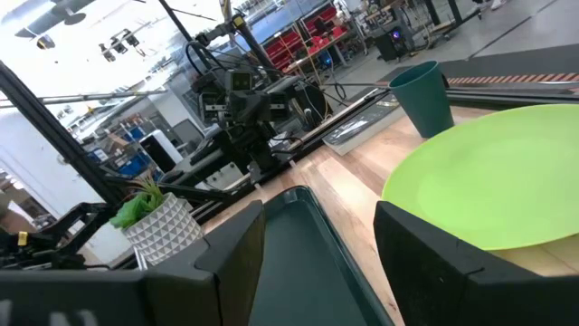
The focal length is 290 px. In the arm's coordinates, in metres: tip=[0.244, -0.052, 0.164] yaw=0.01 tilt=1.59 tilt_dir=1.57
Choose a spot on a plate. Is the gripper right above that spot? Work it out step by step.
Plate: at (493, 177)
Where the gripper would land: below the image
Gap right in the image: about 0.152 m
Gap up in the image: about 0.213 m
Image right, in the arm's axes = (cos(yaw), sin(yaw)) = (cos(0.01), sin(0.01)) = (1.000, 0.010)
Image up, in the arm's axes = (-sin(yaw), cos(yaw)) = (-0.010, 1.000)
Move = gap right * image right + gap up * image up = 0.152 * (1.000, 0.010) + 0.213 * (-0.010, 1.000) = (0.150, 0.215) m
New position = tip + move = (0.244, -0.052) + (0.150, 0.215) = (0.394, 0.163) m
Length of the move = sqrt(0.150^2 + 0.215^2) = 0.262 m
Lined up (within 0.02 m)? 0.262 >= 0.02, so no
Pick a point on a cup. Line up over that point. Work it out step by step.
Cup: at (423, 95)
Where the gripper would land: below the image
Gap right in the image: about 0.171 m
Gap up in the image: about 0.371 m
Image right, in the arm's axes = (cos(yaw), sin(yaw)) = (cos(0.01), sin(0.01)) = (1.000, 0.010)
Image up, in the arm's axes = (-sin(yaw), cos(yaw)) = (-0.010, 1.000)
Move = gap right * image right + gap up * image up = 0.171 * (1.000, 0.010) + 0.371 * (-0.010, 1.000) = (0.167, 0.373) m
New position = tip + move = (0.244, -0.052) + (0.167, 0.373) = (0.411, 0.321) m
Length of the move = sqrt(0.167^2 + 0.373^2) = 0.409 m
Already lined up (within 0.02 m)? 0.409 >= 0.02, so no
